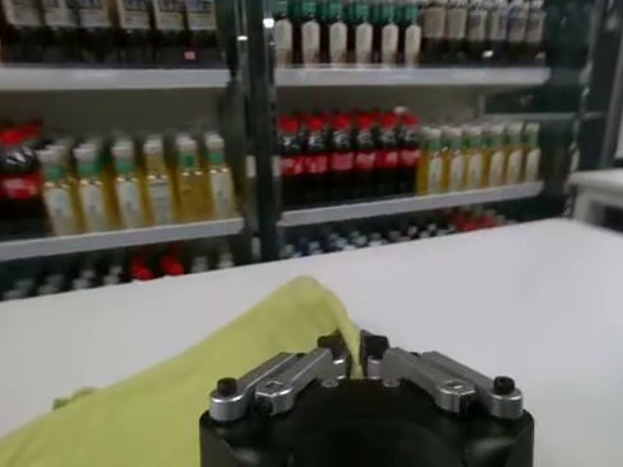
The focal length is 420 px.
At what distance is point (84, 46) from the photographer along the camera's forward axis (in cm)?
92.3

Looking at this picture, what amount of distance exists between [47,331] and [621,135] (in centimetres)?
275.0

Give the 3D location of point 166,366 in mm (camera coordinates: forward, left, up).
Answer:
(353, 121, -111)

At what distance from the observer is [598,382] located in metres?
0.337

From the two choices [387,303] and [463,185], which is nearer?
[387,303]

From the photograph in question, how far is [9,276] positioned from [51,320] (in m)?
0.828

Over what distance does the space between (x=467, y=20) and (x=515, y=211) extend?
681mm

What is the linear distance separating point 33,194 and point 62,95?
381mm

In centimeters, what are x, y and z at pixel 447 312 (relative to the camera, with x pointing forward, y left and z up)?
(45.5, -15.0, -8.7)

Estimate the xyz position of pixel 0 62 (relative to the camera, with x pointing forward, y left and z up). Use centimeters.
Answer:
(87.4, 63.3, 34.7)

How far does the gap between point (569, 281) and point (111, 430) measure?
527 millimetres

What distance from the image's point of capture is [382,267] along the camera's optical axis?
1.890 ft

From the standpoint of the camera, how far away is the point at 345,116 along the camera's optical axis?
1.201 metres

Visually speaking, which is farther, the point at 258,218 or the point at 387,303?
the point at 258,218

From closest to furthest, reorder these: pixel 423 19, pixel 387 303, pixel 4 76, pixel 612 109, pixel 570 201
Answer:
pixel 387 303 < pixel 4 76 < pixel 423 19 < pixel 570 201 < pixel 612 109

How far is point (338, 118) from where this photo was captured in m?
1.161

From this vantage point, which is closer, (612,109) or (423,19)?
(423,19)

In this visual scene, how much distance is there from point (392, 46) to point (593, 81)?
1656 millimetres

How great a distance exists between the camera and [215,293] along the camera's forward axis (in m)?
0.512

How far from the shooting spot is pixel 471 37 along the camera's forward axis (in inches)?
46.33

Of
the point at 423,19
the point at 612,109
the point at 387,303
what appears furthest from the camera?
the point at 612,109

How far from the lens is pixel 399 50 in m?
1.137

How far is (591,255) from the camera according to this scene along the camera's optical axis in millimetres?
599
